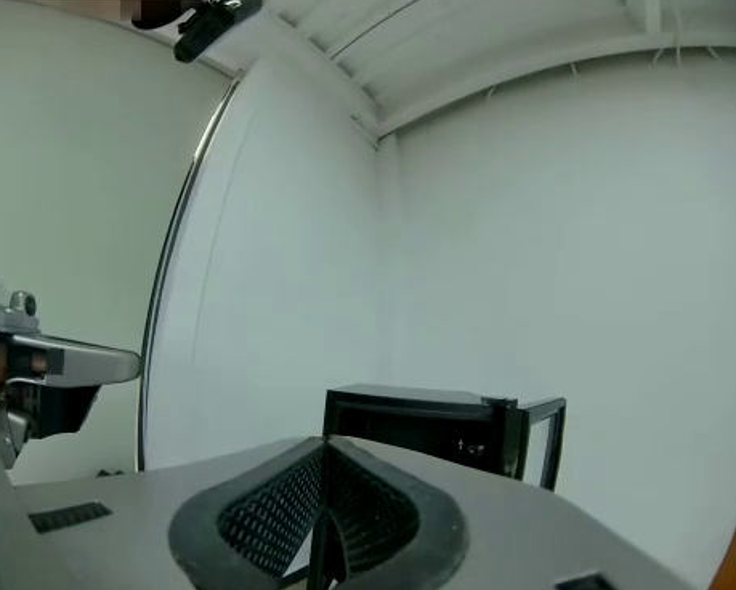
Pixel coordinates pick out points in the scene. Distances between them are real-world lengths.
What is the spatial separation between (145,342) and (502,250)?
1551mm

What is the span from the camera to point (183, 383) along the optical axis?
1.813 ft

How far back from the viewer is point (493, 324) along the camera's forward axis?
108.3 cm

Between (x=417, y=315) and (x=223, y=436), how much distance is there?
3.446 feet

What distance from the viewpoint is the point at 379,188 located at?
5.227 ft

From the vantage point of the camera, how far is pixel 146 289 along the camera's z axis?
0.654m

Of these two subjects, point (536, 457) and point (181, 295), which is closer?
point (536, 457)

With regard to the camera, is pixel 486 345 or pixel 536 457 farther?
pixel 486 345

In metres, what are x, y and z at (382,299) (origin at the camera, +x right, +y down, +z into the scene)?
(0.083, 0.022, 1.389)

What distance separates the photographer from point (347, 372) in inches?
43.99

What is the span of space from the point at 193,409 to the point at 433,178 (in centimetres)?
164.3

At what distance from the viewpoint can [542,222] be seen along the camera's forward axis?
3.429 ft

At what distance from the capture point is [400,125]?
62.62 inches

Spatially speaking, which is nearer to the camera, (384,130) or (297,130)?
(297,130)

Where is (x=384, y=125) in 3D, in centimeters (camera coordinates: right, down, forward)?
(14.7, -120.7, 159.6)

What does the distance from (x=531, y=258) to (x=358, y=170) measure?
1.072m

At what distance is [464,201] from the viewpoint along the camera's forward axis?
4.237 ft
